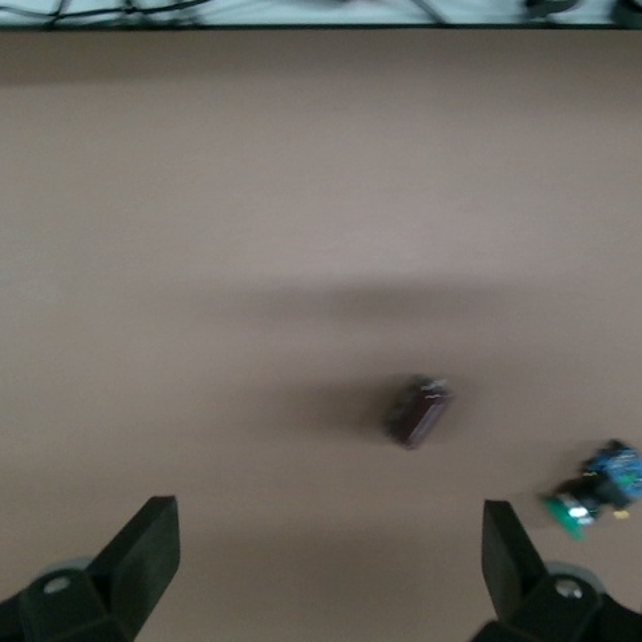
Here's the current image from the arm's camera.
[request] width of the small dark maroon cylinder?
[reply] 55 millimetres
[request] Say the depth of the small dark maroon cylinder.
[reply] 384 millimetres
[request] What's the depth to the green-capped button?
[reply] 389 millimetres
